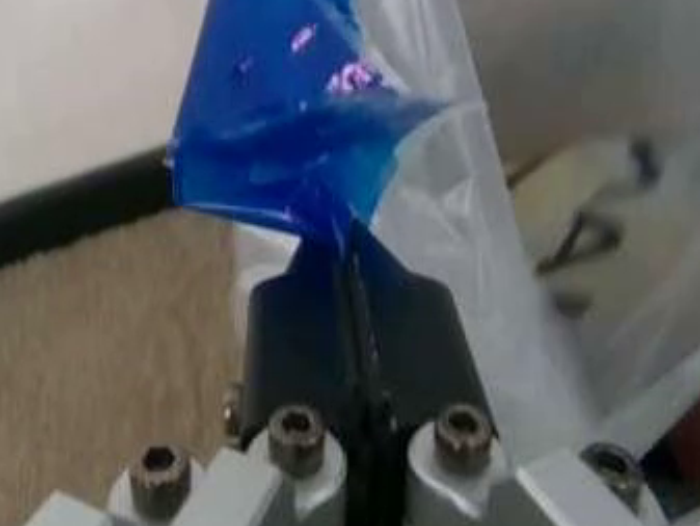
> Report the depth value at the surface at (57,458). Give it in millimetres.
about 464 mm
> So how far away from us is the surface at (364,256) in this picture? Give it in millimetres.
about 126 mm
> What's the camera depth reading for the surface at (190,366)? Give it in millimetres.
about 498 mm
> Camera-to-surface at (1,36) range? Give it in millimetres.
about 432 mm
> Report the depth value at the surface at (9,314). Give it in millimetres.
about 522 mm
